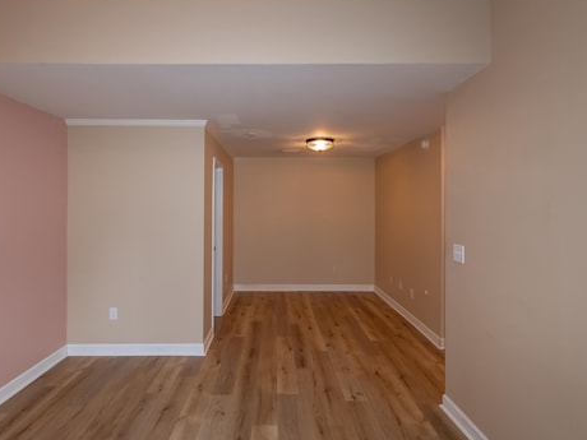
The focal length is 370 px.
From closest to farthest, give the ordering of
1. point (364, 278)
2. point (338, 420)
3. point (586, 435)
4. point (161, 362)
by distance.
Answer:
point (586, 435) < point (338, 420) < point (161, 362) < point (364, 278)

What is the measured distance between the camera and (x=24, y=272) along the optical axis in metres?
2.85

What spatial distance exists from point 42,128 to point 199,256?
5.97ft

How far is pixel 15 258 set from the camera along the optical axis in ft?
9.00

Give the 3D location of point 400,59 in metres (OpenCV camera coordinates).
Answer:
(0.59, -0.91, 2.20)

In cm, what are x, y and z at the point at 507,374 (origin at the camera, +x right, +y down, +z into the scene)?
(111, 82, 212)

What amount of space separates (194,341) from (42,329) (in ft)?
4.51

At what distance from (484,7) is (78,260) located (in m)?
3.79

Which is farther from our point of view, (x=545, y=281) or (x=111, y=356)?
(x=111, y=356)

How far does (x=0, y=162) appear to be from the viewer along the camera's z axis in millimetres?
2551

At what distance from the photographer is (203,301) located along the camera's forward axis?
370cm

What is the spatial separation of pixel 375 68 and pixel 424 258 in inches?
115

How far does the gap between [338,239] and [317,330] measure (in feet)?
8.21

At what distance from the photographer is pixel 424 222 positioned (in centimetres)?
465

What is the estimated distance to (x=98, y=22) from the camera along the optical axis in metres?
2.04

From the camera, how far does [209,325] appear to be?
4.08m

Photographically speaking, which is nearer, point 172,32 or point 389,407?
point 172,32

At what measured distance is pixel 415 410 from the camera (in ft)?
9.17

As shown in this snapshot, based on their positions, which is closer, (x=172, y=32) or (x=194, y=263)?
(x=172, y=32)

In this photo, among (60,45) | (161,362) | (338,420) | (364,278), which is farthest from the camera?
(364,278)

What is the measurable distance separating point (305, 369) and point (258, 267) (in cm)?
338

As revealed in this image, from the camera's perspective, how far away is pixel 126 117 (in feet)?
11.2

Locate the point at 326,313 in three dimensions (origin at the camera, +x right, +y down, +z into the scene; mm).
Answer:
(433, 1310, 5347)
